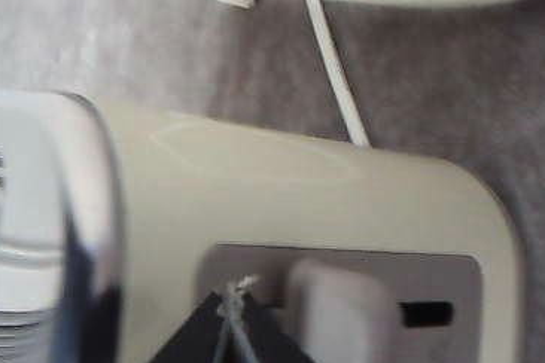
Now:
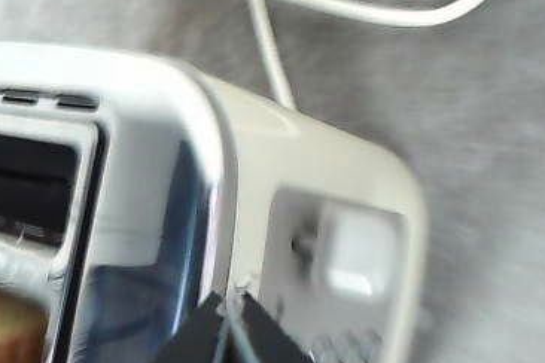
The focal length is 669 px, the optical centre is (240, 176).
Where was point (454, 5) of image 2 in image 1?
out of view
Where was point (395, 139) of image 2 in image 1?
[482, 152]
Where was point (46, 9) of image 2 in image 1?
[132, 53]
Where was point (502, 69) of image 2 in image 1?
out of view
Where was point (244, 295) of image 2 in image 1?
on the gripper
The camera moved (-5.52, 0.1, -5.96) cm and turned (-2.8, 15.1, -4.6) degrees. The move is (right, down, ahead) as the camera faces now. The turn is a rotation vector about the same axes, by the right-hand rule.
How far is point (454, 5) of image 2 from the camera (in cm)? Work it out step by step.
Match in image 1: out of view, so can't triangulate
Estimated depth ≈ 32.6 cm
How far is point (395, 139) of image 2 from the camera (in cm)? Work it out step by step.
Match in image 1: (482, 152)
Lens distortion: small
Without the rotation = (482, 152) rotated by (2.8, -15.1, 4.6) degrees = (299, 133)
Parallax in x = 299 − 395 = -96 px
Pixels from centre = 299 − 240 = 59 px
Depth = (focal length × move right − pixels from centre × move ahead) / parallax = (669 × (-5.52) − 59 × (-5.96)) / (-96) = (-3692.88 − (-351.64)) / (-96) = -3341.24 / (-96) = 34.8 cm
